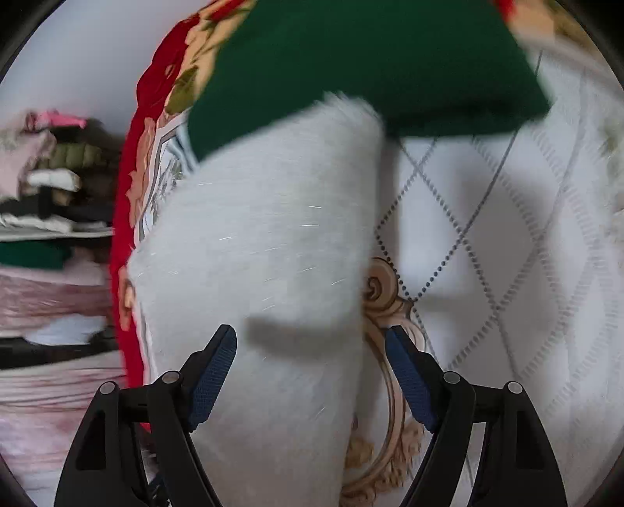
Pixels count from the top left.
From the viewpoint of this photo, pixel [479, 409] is 0.05 m away.
